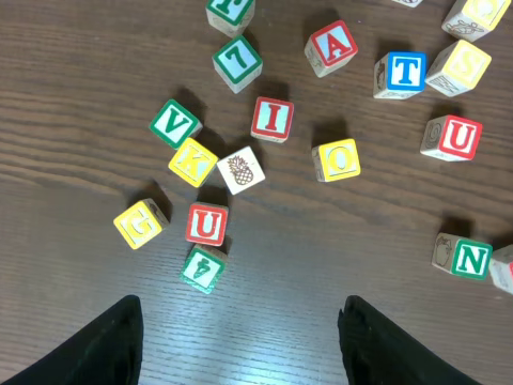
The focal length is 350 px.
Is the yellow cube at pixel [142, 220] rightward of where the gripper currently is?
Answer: no
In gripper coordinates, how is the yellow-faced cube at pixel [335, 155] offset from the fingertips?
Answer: right: 7.7 centimeters, then down: 2.3 centimeters, then forward: 19.2 centimeters
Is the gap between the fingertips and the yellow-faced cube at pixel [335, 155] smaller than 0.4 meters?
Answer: yes
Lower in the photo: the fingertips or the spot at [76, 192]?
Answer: the fingertips
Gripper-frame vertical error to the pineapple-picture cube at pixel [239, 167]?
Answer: down: 3.2 centimeters
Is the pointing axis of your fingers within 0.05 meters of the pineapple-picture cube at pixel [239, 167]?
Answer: yes
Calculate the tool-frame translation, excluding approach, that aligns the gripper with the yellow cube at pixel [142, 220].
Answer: left: 7.7 centimeters, then down: 7.2 centimeters
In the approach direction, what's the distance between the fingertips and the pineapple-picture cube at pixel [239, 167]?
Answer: about 18.8 centimeters
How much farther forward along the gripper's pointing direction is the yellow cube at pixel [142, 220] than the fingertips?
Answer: about 17.2 centimeters
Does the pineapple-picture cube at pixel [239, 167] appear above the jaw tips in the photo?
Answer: yes
